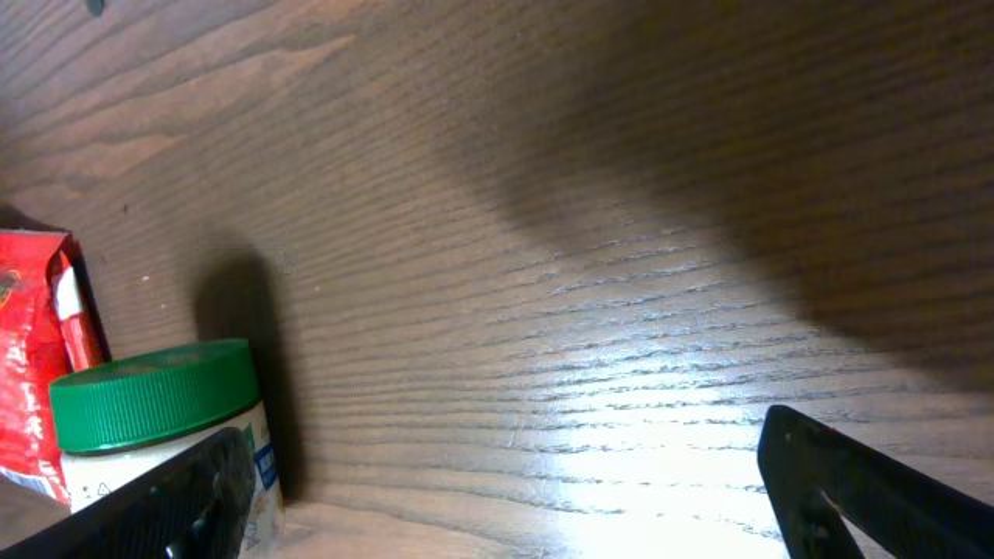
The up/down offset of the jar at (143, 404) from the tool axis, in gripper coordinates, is 1.5 in down.
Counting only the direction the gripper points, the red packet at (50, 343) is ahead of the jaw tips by 5.9 in.
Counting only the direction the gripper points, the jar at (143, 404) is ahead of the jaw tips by 2.4 in.
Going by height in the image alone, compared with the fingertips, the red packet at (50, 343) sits higher.
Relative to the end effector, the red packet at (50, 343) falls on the left.
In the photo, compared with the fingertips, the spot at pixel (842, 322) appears higher.
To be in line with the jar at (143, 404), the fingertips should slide 4.6 in to the left.
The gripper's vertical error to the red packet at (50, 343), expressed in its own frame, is 2.7 in down.
